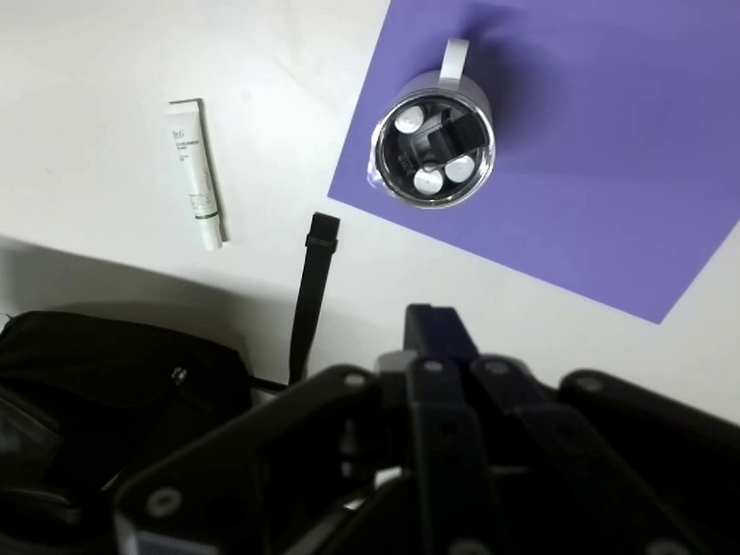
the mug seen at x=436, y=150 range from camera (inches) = 15.9
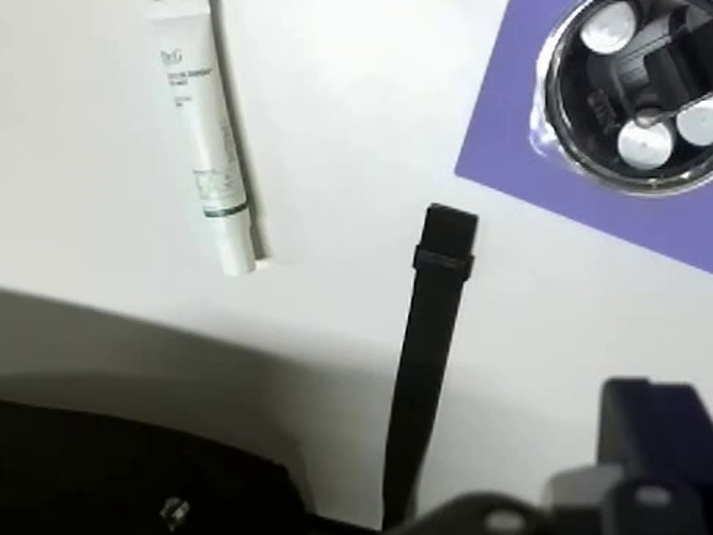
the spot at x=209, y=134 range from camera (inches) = 21.7
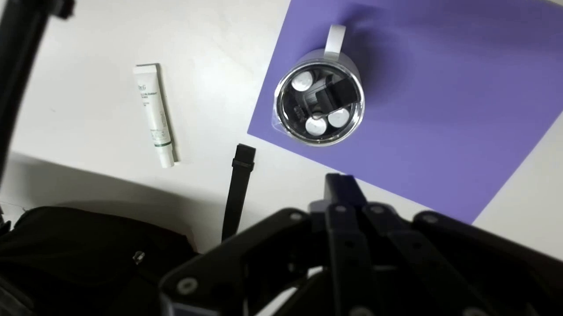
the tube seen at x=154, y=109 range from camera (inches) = 17.0
